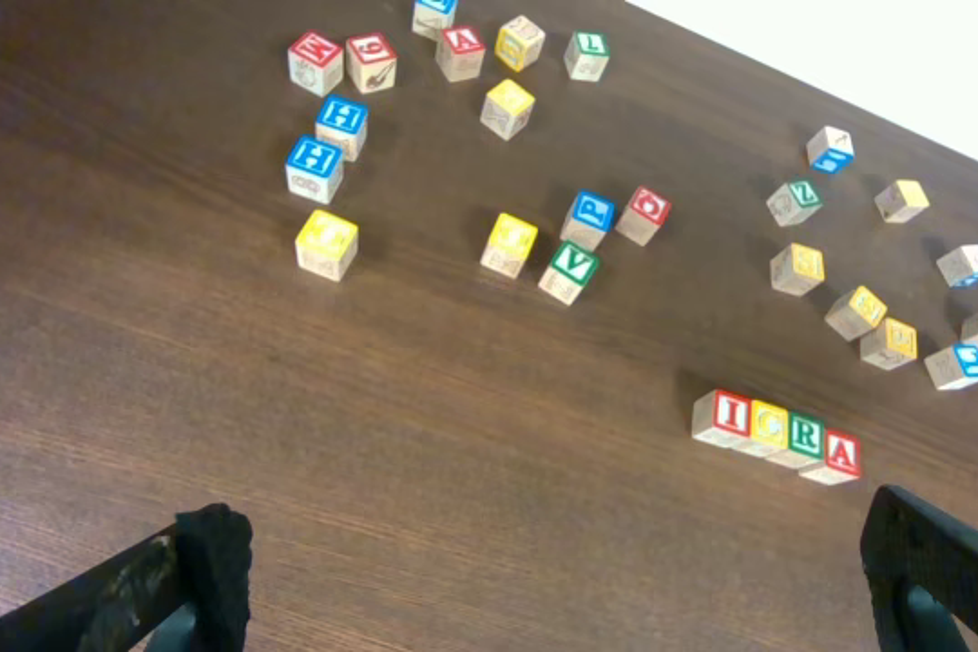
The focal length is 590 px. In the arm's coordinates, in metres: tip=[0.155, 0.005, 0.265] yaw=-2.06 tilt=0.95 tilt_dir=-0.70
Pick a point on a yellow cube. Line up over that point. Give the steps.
Yellow cube: pixel (515, 234)
Spot straight below the gripper: (398, 592)
Offset right in the picture ≈ 0.053 m
Offset up in the picture ≈ 0.236 m
Picture right, in the arm's axes = (cos(yaw), sin(yaw)) = (cos(-2.06), sin(-2.06)) = (-0.470, -0.883)
Picture up, in the arm's axes = (-sin(yaw), cos(yaw)) = (0.883, -0.470)
Move = offset right × picture right + offset up × picture up = 0.053 × (-0.470, -0.883) + 0.236 × (0.883, -0.470) = (0.183, -0.158) m
Goal = tip + move = (0.155, 0.005) + (0.183, -0.158) = (0.338, -0.153) m
Distance to move = √(0.183² + (-0.158)²) = 0.242 m
Lined up before moving (within 0.02 m)? 0.242 ≥ 0.02, so no
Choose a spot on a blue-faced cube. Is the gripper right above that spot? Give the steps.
Blue-faced cube: pixel (314, 169)
Spot straight below the gripper: (398, 592)
Offset right in the picture ≈ -0.089 m
Offset up in the picture ≈ 0.261 m
Picture right, in the arm's axes = (cos(yaw), sin(yaw)) = (cos(-2.06), sin(-2.06)) = (-0.470, -0.883)
Picture up, in the arm's axes = (-sin(yaw), cos(yaw)) = (0.883, -0.470)
Move = offset right × picture right + offset up × picture up = -0.089 × (-0.470, -0.883) + 0.261 × (0.883, -0.470) = (0.272, -0.044) m
Goal = tip + move = (0.155, 0.005) + (0.272, -0.044) = (0.427, -0.039) m
Distance to move = √(0.272² + (-0.044)²) = 0.276 m
Lined up (within 0.02 m)? 0.276 ≥ 0.02, so no
